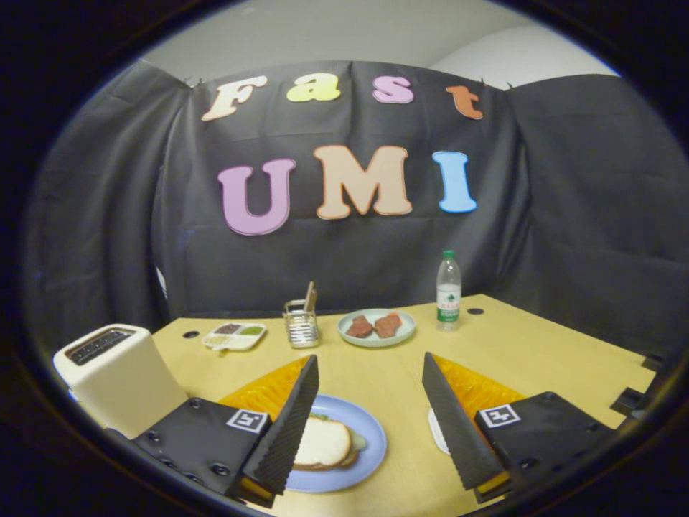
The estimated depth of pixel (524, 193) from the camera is 847 mm.
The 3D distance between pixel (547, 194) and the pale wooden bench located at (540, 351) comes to 887 mm.
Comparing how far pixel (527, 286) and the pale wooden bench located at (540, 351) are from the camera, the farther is pixel (527, 286).
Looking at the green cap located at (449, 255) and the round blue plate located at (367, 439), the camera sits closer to the round blue plate.
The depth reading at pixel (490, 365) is 342 mm.
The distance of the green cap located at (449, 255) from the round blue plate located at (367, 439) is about 486 mm.
